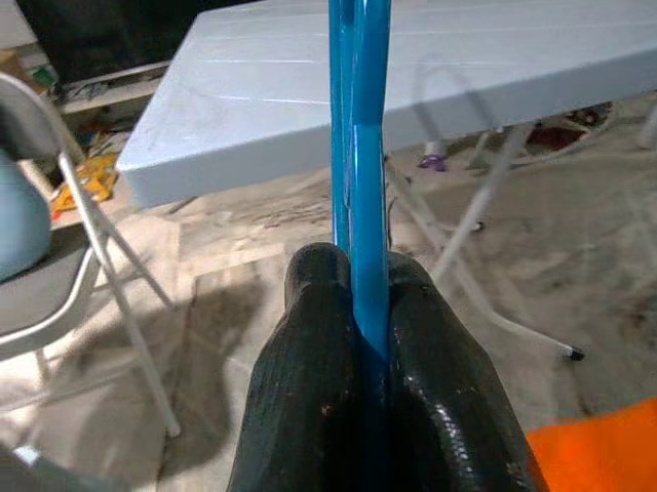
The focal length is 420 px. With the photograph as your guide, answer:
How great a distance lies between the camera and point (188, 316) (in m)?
1.198

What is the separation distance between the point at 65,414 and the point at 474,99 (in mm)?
1140

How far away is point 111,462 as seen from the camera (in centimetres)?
89.6

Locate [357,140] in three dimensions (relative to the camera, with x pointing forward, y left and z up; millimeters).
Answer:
(73, -5, 19)

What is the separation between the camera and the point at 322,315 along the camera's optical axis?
66 millimetres

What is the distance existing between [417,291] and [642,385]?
1.029 m

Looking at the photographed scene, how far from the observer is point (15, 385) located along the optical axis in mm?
1097

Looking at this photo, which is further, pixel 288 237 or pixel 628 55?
pixel 288 237

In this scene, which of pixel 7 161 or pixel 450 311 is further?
pixel 7 161

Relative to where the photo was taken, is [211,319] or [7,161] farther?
[211,319]

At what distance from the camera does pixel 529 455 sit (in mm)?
56

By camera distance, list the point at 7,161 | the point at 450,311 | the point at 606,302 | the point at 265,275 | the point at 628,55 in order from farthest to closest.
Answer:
the point at 265,275 > the point at 606,302 > the point at 7,161 > the point at 628,55 > the point at 450,311

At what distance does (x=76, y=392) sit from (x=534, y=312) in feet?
3.773

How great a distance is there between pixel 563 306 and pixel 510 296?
0.119 metres

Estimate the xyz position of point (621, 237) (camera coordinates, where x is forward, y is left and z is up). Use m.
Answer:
(1.153, -0.808, 0.027)

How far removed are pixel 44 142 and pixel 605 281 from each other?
1.309 m

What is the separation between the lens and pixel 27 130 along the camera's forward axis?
2.648 feet

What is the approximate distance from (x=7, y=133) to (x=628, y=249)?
1.481 metres

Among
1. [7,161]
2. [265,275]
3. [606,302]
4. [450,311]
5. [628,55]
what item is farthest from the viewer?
[265,275]

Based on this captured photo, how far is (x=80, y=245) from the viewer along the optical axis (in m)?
0.850

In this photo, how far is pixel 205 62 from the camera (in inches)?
22.28

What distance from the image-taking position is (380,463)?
6.3cm

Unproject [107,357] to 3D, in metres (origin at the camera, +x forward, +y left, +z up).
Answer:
(1.123, 0.609, -0.300)
